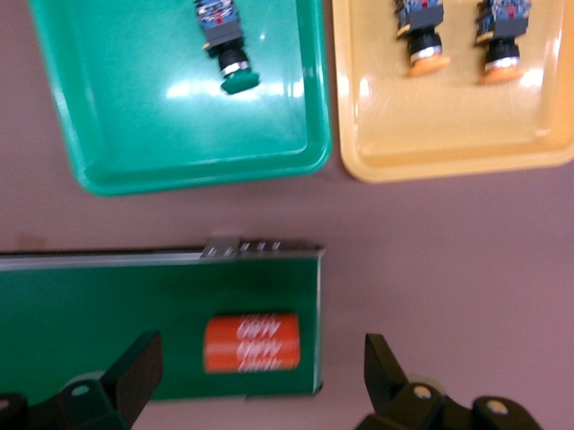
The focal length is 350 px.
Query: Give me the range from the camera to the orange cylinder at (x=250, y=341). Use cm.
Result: approx. 31.4 cm
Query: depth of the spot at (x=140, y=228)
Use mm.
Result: approx. 374 mm
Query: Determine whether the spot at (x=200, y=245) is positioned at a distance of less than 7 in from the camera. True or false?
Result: false
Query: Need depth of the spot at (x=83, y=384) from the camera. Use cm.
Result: approx. 10.8 cm
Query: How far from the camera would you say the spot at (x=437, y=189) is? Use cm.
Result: approx. 38.7 cm
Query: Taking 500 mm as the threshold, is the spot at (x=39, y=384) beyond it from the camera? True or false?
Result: false
